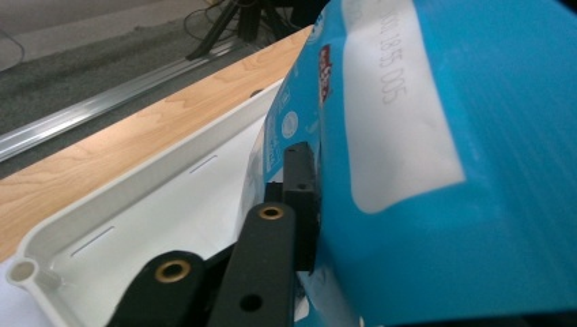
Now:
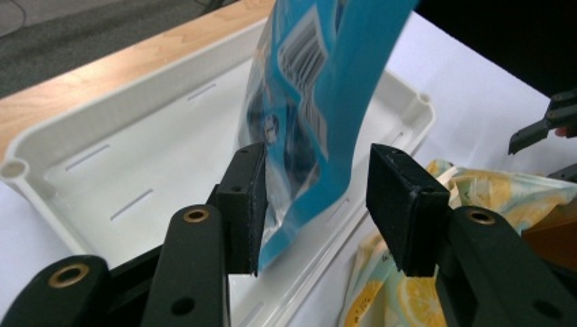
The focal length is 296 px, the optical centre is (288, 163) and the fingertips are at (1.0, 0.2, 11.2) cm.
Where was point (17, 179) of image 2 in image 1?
[26, 281]
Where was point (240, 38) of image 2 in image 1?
[240, 111]
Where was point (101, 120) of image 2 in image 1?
[107, 204]
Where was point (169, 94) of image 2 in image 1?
[172, 170]
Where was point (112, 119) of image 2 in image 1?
[118, 201]
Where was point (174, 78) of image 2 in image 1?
[178, 156]
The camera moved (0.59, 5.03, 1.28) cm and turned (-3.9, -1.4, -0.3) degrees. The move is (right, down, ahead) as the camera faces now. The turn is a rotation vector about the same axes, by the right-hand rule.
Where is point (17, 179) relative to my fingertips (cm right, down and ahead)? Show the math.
In image 1: (26, 281)
Lens distortion: small
Without the rotation = (26, 281) rotated by (3.9, 1.4, 0.3) degrees = (44, 255)
Parallax in y = 255 - 179 = 76 px
Pixels from centre = 255 - 163 = 92 px
Depth = (focal length * move down - pixels from centre * move ahead) / parallax = (296 * 5.03 - 92 * 1.28) / 76 = (1488.88 - 117.76) / 76 = 1371.12 / 76 = 18.0 cm
Right of the camera ≈ -16.7 cm
Down from the camera ≈ 1.0 cm
Offset = (right, down, depth) - fingertips = (-16.7, 1.0, 18.0) - (1.0, 0.2, 11.2) = (-17.7, 0.8, 6.8) cm
Is that point where the fingertips would close? no
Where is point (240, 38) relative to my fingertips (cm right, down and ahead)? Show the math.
In image 1: (240, 111)
Lens distortion: small
Without the rotation = (240, 111) rotated by (3.9, 1.4, 0.3) degrees = (247, 90)
Parallax in y = 90 - 38 = 52 px
Pixels from centre = 90 - 163 = -73 px
Depth = (focal length * move down - pixels from centre * move ahead) / parallax = (296 * 5.03 - (-73) * 1.28) / 52 = (1488.88 - (-93.44)) / 52 = 1582.32 / 52 = 30.4 cm
Right of the camera = (x - centre x) * depth / focal length = (240 - 288) * 30.4 / 296 = -4.9 cm
Down from the camera = (y - centre y) * depth / focal length = (38 - 163) * 30.4 / 296 = -12.8 cm
Offset = (right, down, depth) - fingertips = (-4.9, -12.8, 30.4) - (1.0, 0.2, 11.2) = (-5.9, -13.0, 19.2) cm
Is that point where the fingertips would close? no
